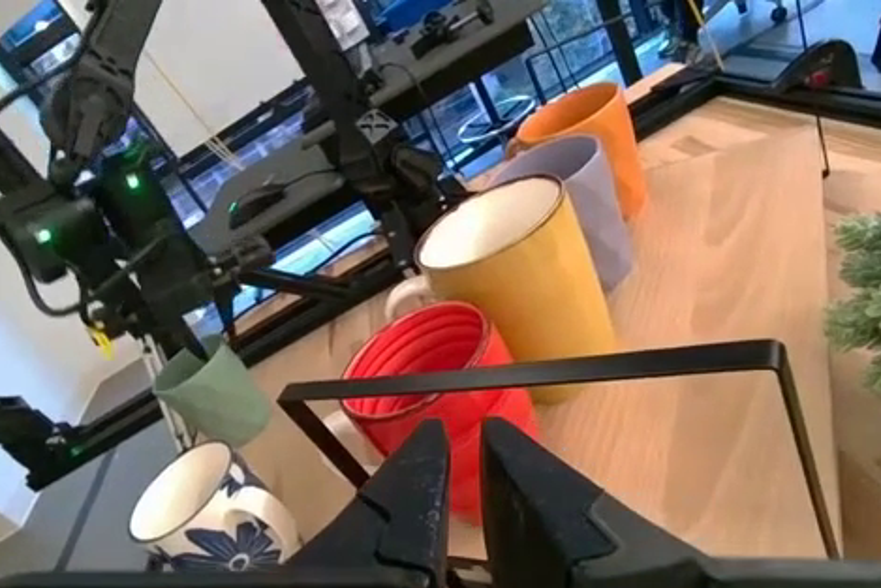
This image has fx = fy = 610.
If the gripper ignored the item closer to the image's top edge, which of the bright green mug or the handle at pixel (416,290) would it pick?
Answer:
The bright green mug.
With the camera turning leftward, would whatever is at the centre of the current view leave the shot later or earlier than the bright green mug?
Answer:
Earlier.
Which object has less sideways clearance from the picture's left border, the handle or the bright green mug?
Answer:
The bright green mug.
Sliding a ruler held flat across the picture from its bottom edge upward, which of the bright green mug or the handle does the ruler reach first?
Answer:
The bright green mug.
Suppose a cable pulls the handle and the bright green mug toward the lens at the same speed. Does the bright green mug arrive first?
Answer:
No.
